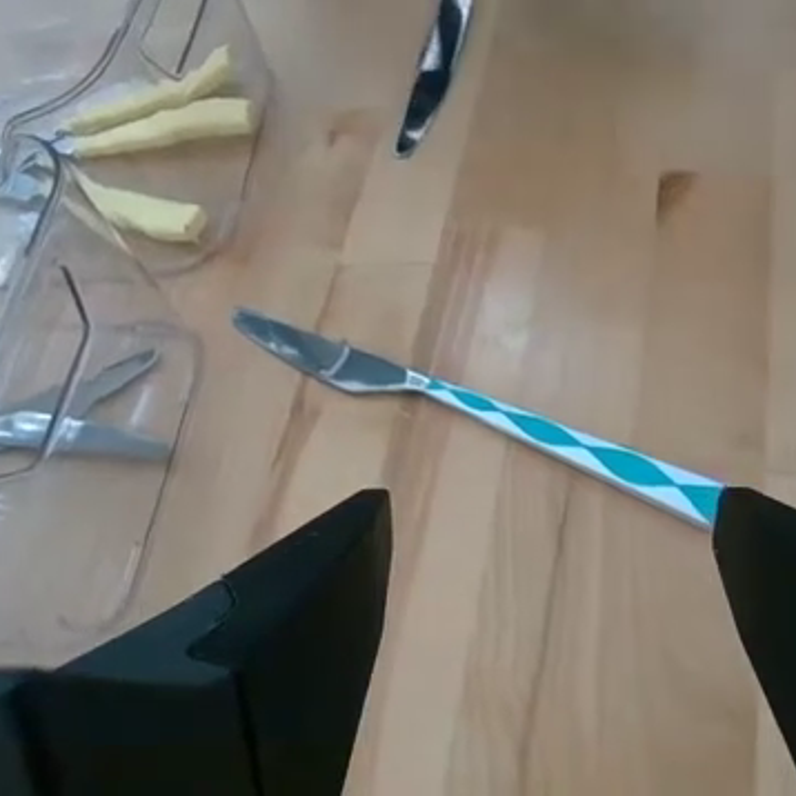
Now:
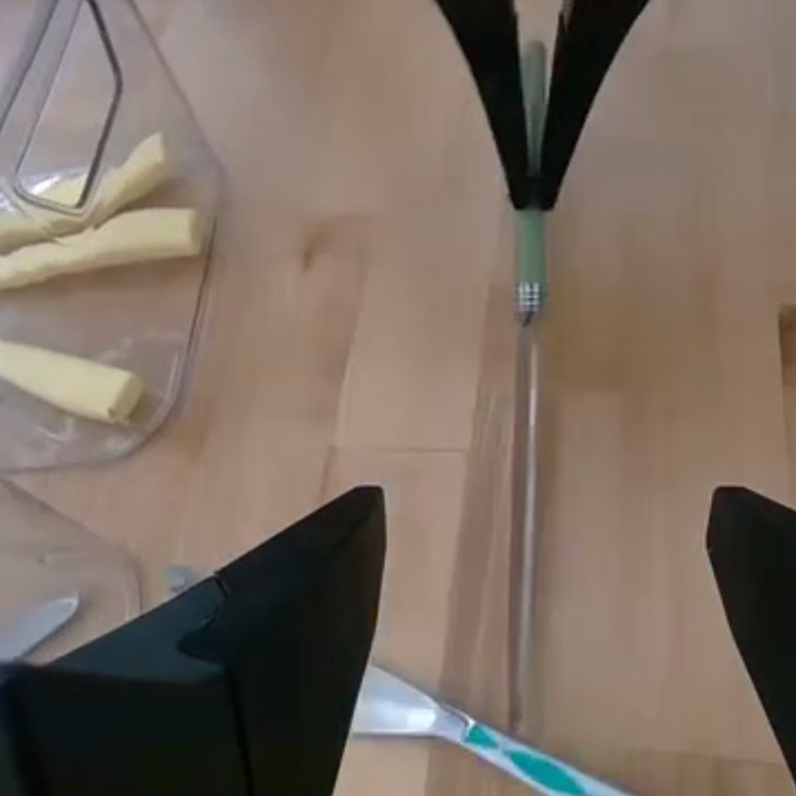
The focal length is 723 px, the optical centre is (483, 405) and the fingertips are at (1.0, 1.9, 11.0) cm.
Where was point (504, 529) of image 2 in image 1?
[453, 310]
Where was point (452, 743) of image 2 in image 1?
[417, 391]
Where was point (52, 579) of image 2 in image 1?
[138, 343]
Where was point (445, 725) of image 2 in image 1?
[413, 382]
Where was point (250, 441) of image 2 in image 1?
[281, 258]
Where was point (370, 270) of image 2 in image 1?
[377, 145]
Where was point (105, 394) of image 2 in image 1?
[181, 219]
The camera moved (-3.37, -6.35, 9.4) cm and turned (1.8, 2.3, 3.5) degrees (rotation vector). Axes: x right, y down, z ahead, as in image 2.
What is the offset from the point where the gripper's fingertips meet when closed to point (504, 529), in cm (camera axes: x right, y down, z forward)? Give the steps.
Match in image 1: (453, 310)
Lens distortion: small
Corrected for the turn = (453, 310) rotated by (-1.8, -2.3, -3.5) degrees = (419, 336)
Disparity in y = 336 - 529 = -193 px
Pixels from centre = 336 - 405 = -69 px
Depth = (focal length * move down - pixels from centre * move ahead) / disparity = (723 * (-6.35) - (-69) * 9.4) / (-193) = (-4591.05 - (-648.6)) / (-193) = -3942.45 / (-193) = 20.4 cm
Right of the camera = (x - centre x) * depth / focal length = (504 - 483) * 20.4 / 723 = 0.6 cm
Down from the camera = (y - centre y) * depth / focal length = (529 - 405) * 20.4 / 723 = 3.5 cm
Offset = (right, down, depth) - fingertips = (0.6, 3.5, 20.4) - (1.0, 1.9, 11.0) = (-0.4, 1.6, 9.4) cm
Between the fingers? no
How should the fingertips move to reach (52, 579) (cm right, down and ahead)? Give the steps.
Match in image 1: (138, 343)
Lens distortion: small
Corrected for the turn = (138, 343) rotated by (-1.8, -2.3, -3.5) degrees = (100, 387)
Disparity in y = 387 - 579 = -192 px
Pixels from centre = 387 - 405 = -18 px
Depth = (focal length * move down - pixels from centre * move ahead) / disparity = (723 * (-6.35) - (-18) * 9.4) / (-192) = (-4591.05 - (-169.2)) / (-192) = -4421.85 / (-192) = 23.0 cm
Right of the camera ~ -13.9 cm
Down from the camera ~ 5.6 cm
Offset = (right, down, depth) - fingertips = (-13.9, 5.6, 23.0) - (1.0, 1.9, 11.0) = (-14.9, 3.7, 12.0) cm
Between the fingers? no
